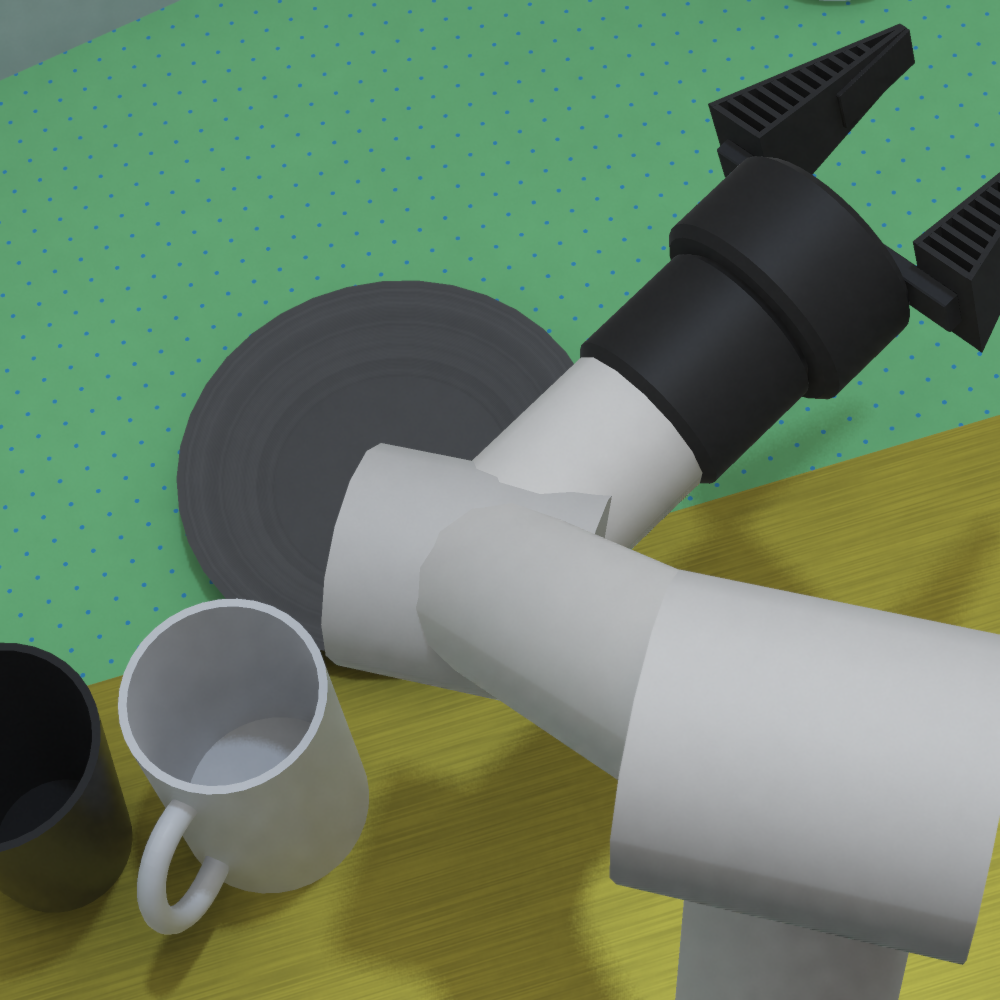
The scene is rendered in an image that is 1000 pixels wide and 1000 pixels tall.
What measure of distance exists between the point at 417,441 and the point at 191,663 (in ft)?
0.529

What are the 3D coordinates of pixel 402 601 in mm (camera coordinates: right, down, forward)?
(-28, 29, 652)

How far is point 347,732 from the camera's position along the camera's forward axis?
826 millimetres

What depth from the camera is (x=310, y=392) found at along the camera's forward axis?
0.954m

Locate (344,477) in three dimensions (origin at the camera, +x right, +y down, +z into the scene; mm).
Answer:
(-64, -9, 936)

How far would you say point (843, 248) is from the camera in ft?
2.196

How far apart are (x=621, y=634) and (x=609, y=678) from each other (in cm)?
1.2

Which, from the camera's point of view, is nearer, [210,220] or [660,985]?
[660,985]

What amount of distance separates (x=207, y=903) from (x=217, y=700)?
0.255 feet

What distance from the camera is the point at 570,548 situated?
0.589m

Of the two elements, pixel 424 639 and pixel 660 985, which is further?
pixel 660 985

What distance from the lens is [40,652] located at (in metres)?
0.803

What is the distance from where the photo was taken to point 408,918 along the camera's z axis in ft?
2.789

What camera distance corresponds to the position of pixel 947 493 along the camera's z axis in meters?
0.914

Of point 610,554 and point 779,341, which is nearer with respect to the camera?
point 610,554

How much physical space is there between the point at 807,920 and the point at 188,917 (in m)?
0.401

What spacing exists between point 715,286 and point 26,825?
0.370m

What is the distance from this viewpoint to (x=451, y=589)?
0.624 meters

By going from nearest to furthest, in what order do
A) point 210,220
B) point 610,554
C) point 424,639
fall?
point 610,554 → point 424,639 → point 210,220

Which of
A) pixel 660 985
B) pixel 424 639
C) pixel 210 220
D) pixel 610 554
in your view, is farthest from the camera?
pixel 210 220

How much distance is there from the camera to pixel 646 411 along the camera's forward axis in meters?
0.667

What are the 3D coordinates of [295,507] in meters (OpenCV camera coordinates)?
(-0.084, 0.003, 0.932)

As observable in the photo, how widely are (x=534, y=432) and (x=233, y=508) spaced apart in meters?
0.281
